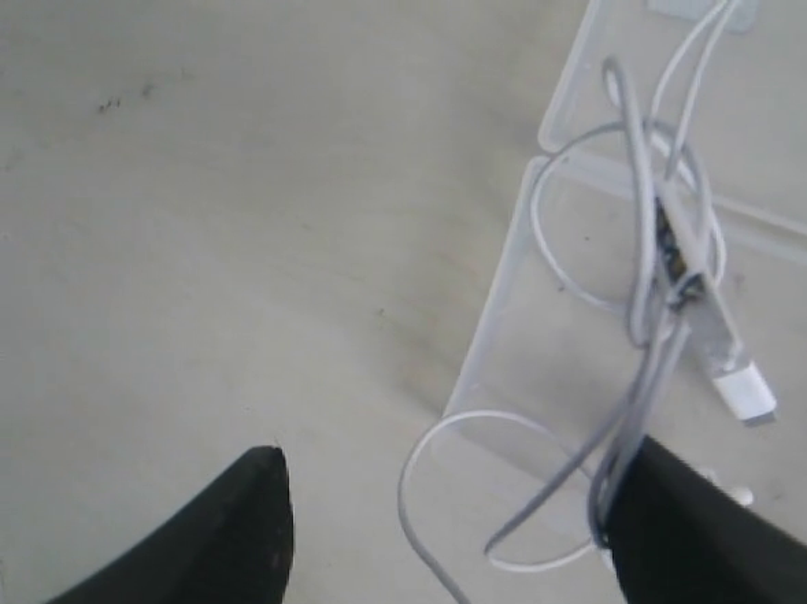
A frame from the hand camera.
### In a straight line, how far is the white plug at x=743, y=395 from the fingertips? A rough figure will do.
about 9 cm

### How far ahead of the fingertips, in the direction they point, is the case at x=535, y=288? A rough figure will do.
about 8 cm

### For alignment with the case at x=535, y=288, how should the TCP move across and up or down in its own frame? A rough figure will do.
right by 3 cm / up by 1 cm

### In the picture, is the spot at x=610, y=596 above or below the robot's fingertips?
below

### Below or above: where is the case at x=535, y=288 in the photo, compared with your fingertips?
above

